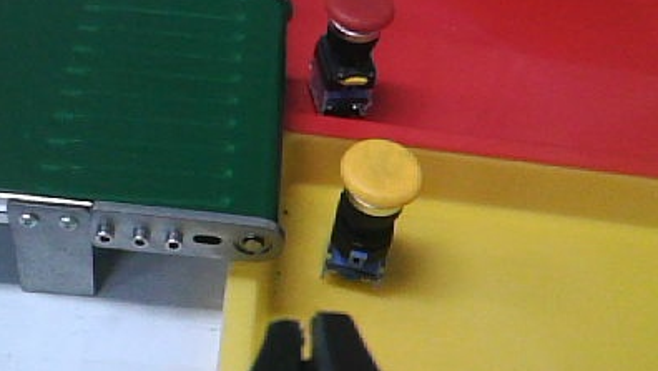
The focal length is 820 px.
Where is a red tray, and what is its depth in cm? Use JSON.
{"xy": [555, 37], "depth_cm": 56.6}
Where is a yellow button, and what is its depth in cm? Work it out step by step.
Position in the image: (378, 168)
Edge pixels: (341, 175), (421, 175)
Apparent size = 421 - 341 = 80 px
True size ≈ 3.6 cm
Distance = focal length * true size / apparent size = 820 * 3.6 / 80 = 36.9 cm
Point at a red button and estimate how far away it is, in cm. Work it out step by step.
Position in the image: (356, 4)
Edge pixels: (326, 6), (392, 6)
Apparent size = 392 - 326 = 66 px
True size ≈ 3.6 cm
Distance = focal length * true size / apparent size = 820 * 3.6 / 66 = 44.7 cm
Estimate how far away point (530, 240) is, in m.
0.448
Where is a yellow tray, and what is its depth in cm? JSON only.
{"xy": [615, 345], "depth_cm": 41.3}
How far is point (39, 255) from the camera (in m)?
0.360
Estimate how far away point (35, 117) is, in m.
0.359
